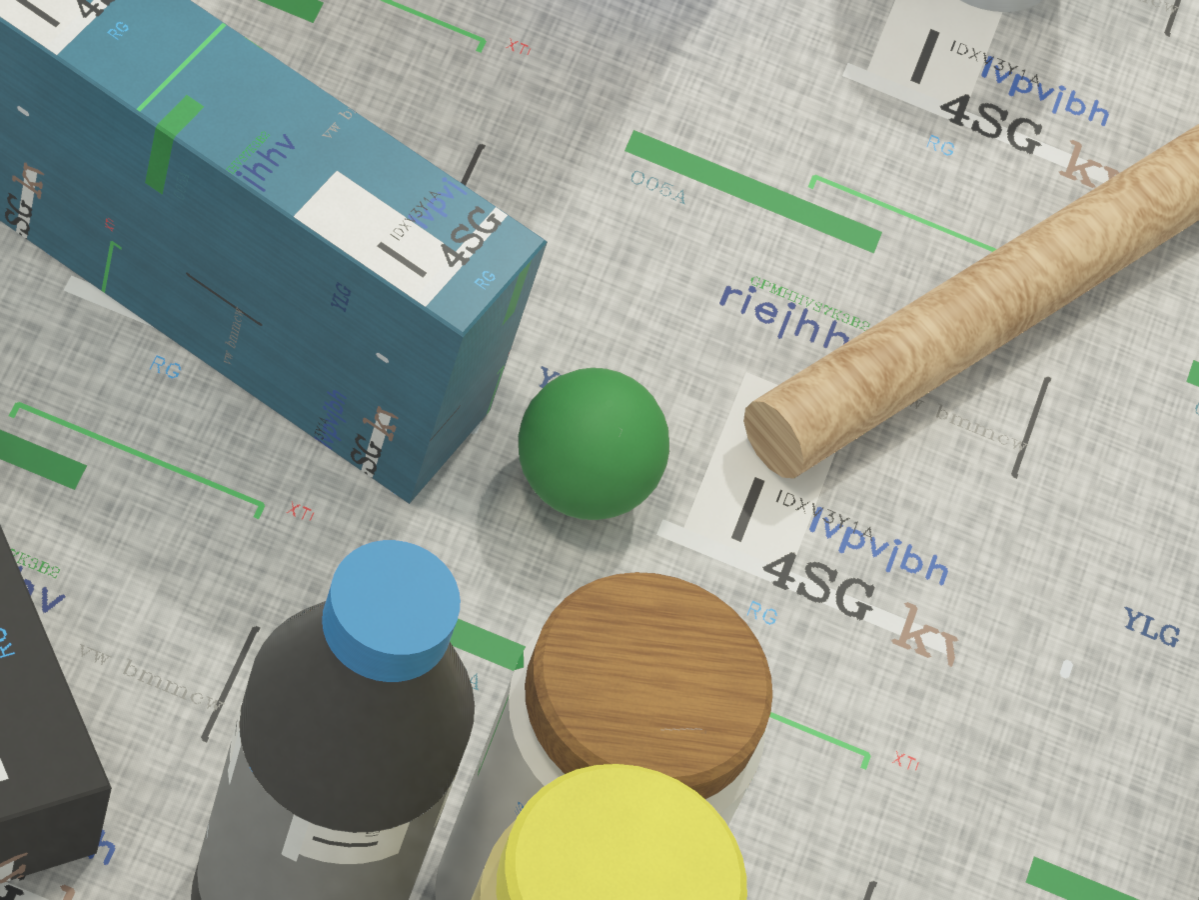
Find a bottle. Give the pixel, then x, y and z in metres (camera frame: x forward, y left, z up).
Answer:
(345, 740), at (0.953, 0.059, -0.067)

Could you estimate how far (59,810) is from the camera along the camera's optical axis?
1.032 meters

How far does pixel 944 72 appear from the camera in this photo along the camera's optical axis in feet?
4.143

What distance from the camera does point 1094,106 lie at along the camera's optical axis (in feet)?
4.160

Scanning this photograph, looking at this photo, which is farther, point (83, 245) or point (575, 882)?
point (83, 245)

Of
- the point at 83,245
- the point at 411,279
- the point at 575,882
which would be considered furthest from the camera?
the point at 83,245

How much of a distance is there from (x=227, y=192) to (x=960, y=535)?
0.238 metres

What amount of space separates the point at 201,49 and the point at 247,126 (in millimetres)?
27

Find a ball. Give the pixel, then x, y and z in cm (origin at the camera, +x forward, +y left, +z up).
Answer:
(594, 443), at (111.8, 0.1, 0.2)

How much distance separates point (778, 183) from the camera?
1227 millimetres

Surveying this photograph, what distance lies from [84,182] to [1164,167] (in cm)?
32.7

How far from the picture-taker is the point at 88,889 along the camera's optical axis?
3.480 ft

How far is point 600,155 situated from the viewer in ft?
4.000

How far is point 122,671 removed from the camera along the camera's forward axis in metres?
1.096

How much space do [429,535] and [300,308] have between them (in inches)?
3.05

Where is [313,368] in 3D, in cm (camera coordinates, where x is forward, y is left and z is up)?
(112.2, 7.8, 2.2)

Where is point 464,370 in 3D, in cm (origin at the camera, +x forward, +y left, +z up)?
(109.7, 3.6, 2.1)

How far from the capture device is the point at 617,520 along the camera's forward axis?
115.3 centimetres

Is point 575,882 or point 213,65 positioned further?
point 213,65
